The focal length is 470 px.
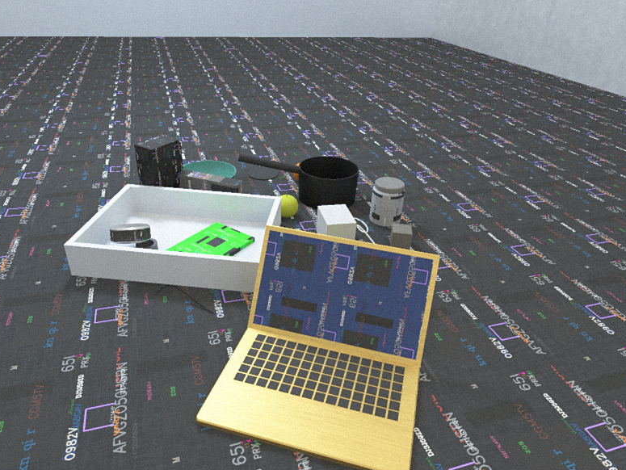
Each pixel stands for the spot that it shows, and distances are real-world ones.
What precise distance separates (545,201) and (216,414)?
1170 millimetres

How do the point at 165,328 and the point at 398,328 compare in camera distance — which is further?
the point at 165,328

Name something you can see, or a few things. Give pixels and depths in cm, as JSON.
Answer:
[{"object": "cube", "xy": [401, 236], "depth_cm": 112.0}, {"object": "pot", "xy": [317, 186], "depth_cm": 126.5}, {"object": "jar", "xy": [387, 201], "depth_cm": 118.8}, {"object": "can", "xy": [130, 233], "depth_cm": 100.9}]

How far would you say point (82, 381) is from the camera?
29.50 inches

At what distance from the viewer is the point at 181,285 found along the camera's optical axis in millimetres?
976

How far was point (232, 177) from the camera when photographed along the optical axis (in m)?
1.346

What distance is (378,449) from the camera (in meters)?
0.658

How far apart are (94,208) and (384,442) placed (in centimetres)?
96.0

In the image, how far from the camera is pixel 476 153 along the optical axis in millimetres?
1749

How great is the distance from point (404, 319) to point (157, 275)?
1.662ft

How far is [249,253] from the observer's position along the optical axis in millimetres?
1089

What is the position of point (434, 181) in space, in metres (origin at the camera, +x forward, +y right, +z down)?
(1.509, 0.391, -0.172)

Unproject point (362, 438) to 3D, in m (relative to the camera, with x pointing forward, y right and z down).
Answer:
(0.673, 0.070, 0.290)

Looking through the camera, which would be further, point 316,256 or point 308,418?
point 316,256

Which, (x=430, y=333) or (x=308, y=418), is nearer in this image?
(x=308, y=418)

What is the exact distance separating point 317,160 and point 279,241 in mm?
589

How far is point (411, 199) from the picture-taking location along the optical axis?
1388mm

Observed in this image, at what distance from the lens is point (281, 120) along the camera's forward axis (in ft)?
6.505
